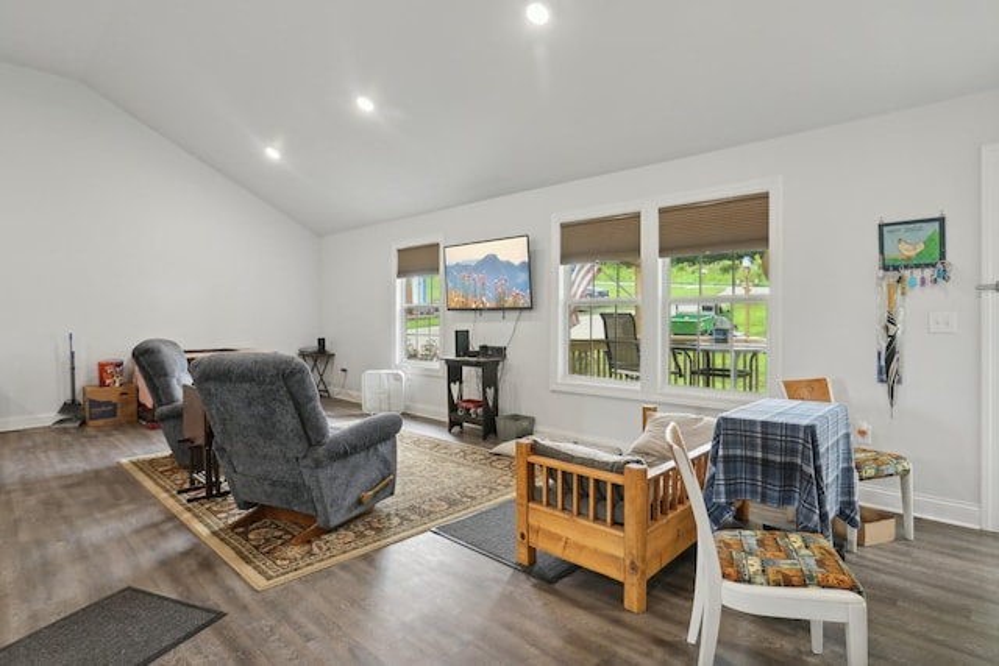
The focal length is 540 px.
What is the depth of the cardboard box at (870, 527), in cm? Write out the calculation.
Endpoints: (832, 526), (897, 526)
Actual size: about 34.3 cm
Apparent size = 897 - 832 = 65 px
Distance = focal length * actual size / apparent size = 540 * 34.3 / 65 = 285.0 cm
